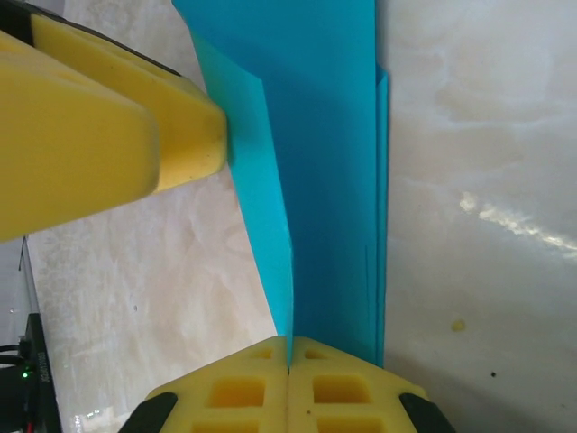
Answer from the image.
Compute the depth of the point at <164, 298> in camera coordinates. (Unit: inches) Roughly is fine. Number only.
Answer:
7
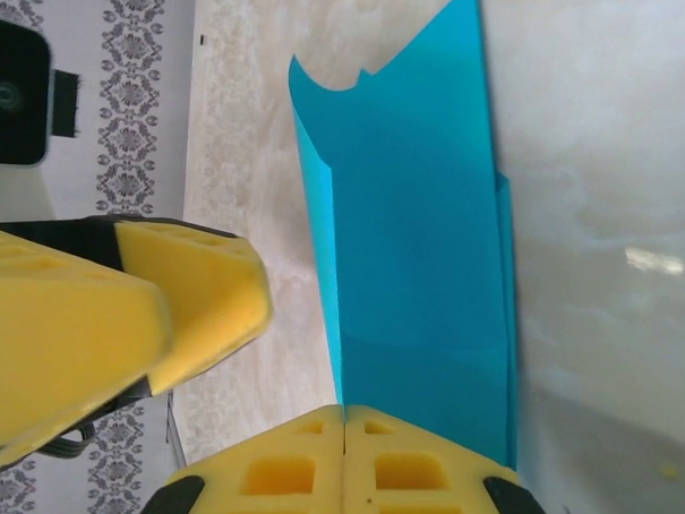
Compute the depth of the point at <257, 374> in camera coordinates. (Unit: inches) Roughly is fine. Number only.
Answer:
11
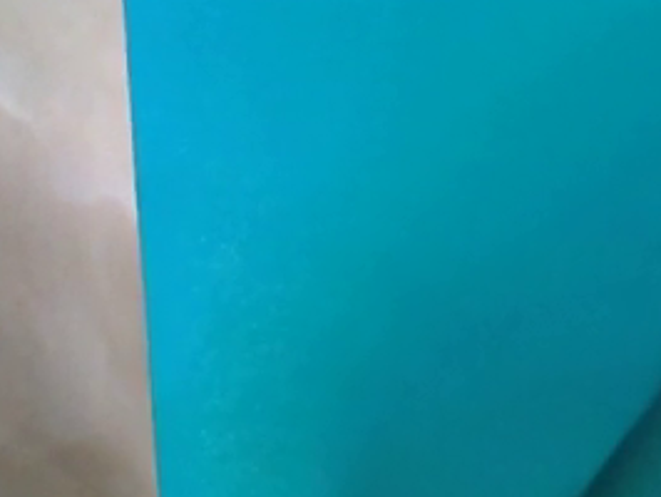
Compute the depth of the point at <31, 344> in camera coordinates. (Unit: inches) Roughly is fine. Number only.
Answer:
5
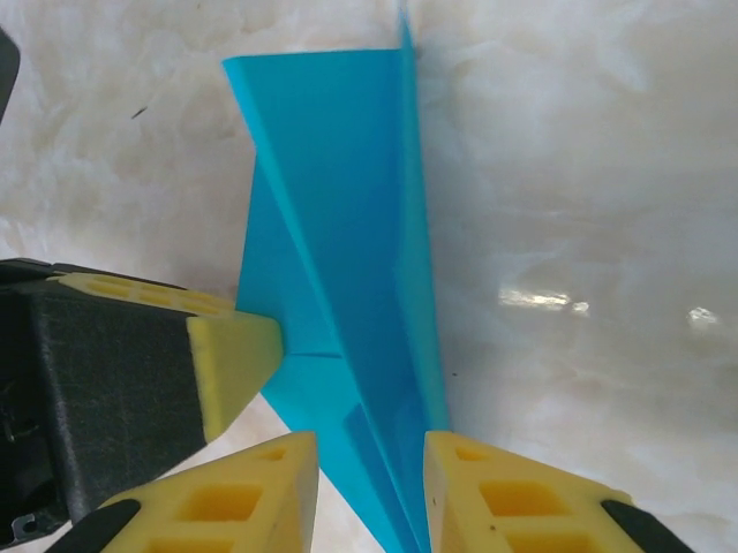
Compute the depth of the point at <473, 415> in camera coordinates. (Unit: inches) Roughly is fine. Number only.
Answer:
6
